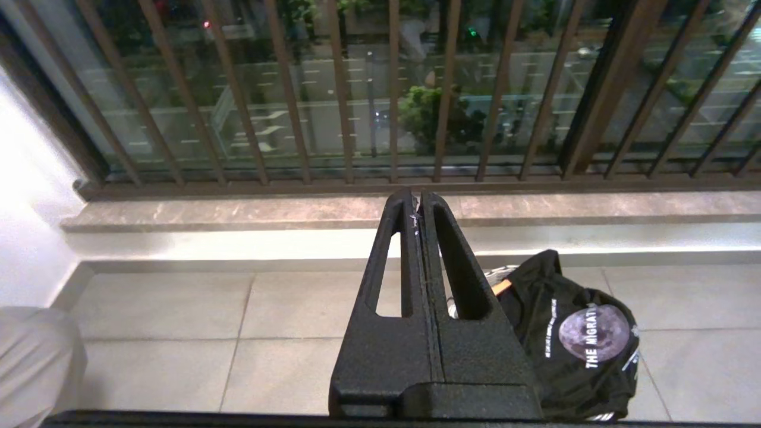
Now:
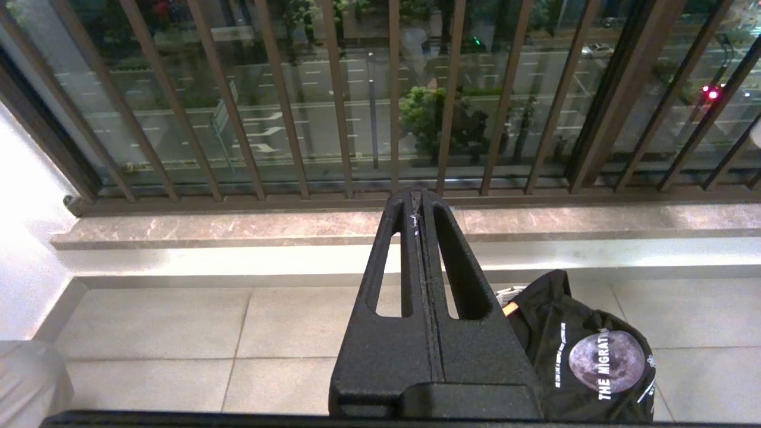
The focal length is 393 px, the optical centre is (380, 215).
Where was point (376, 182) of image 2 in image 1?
[376, 169]
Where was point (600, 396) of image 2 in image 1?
[587, 364]
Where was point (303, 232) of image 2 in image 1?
[305, 216]
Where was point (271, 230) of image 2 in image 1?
[275, 214]
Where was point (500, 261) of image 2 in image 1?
[495, 245]
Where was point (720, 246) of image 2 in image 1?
[707, 233]
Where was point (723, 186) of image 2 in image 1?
[709, 174]
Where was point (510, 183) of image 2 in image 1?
[504, 170]
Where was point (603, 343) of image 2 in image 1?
[591, 317]
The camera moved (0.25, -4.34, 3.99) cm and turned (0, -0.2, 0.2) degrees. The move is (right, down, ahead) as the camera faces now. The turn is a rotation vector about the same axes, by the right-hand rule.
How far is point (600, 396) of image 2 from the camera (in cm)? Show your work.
Same point in image 1: (587, 364)
Lens distortion: small
With the camera's turn undone = (587, 364) rotated by (0, 0.2, -0.2) degrees = (589, 364)
Parallax in y = 364 - 396 = -32 px
Pixels from centre = 364 - 215 = 149 px
Depth = (focal length * move down - pixels from centre * move ahead) / parallax = (393 * (-4.34) - 149 * 3.99) / (-32) = (-1705.62 - 594.51) / (-32) = -2300.13 / (-32) = 71.9 cm
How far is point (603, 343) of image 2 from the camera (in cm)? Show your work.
Same point in image 1: (591, 317)
Lens distortion: small
With the camera's turn undone = (591, 317) rotated by (0, 0.2, -0.2) degrees = (593, 316)
Parallax in y = 316 - 343 = -27 px
Pixels from centre = 316 - 215 = 101 px
Depth = (focal length * move down - pixels from centre * move ahead) / parallax = (393 * (-4.34) - 101 * 3.99) / (-27) = (-1705.62 - 402.99) / (-27) = -2108.61 / (-27) = 78.1 cm
